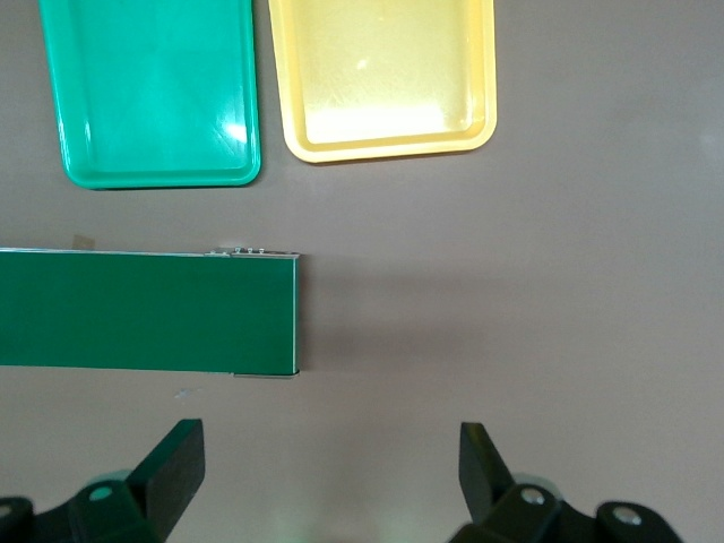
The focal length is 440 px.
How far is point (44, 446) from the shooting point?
2.135ft

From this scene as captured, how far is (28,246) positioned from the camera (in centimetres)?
59.5

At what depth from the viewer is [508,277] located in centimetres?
60.2

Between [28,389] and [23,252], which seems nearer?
[23,252]

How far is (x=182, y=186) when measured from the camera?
1.899ft

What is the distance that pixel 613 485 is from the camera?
0.660 meters

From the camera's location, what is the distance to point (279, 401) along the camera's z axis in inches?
25.05

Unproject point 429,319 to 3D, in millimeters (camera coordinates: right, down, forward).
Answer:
(90, 65, 613)

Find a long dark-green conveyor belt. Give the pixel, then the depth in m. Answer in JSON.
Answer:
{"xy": [146, 311], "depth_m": 0.542}

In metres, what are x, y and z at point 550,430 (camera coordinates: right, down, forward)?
(0.275, 0.233, 0.644)

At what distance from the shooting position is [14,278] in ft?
1.753

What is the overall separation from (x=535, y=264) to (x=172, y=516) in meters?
0.560

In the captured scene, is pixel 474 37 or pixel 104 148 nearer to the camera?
pixel 474 37

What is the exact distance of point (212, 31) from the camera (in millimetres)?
543

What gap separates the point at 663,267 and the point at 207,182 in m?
0.625

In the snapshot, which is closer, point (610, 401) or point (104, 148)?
point (104, 148)

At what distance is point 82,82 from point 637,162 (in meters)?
0.728

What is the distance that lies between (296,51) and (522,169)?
32.6cm
